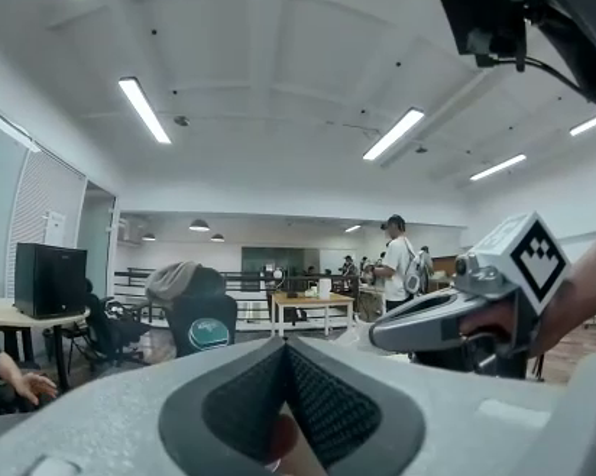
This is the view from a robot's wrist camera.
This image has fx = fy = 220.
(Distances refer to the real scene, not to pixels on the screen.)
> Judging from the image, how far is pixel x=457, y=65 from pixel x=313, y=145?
As the crow flies, pixel x=457, y=65 to pixel x=313, y=145 is 2.83 m.
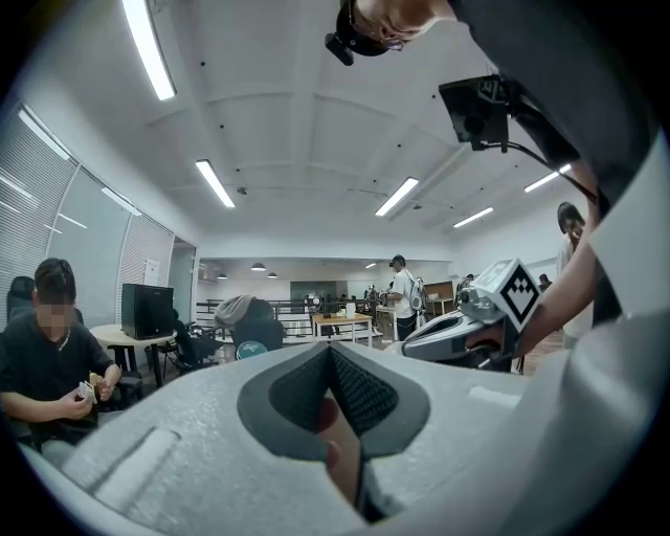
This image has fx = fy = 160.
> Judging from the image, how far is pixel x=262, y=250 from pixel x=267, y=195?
As the crow flies, pixel x=262, y=250 to pixel x=267, y=195 is 1.39 m.
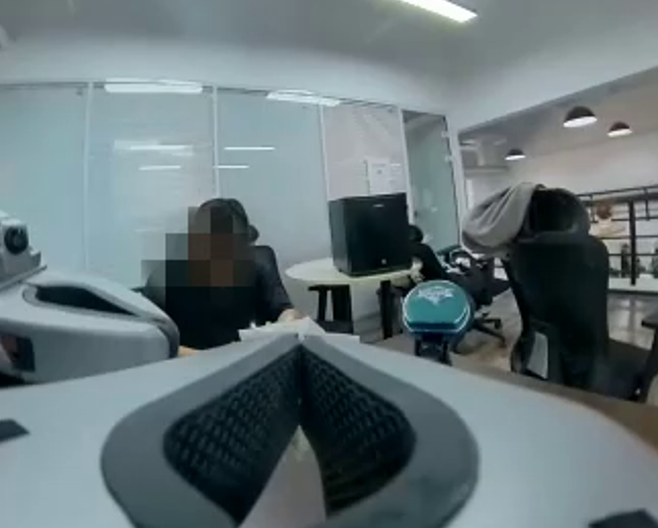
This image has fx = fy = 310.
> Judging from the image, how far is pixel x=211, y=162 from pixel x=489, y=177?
As the crow flies, pixel x=211, y=162 to pixel x=489, y=177 is 5.69 m.
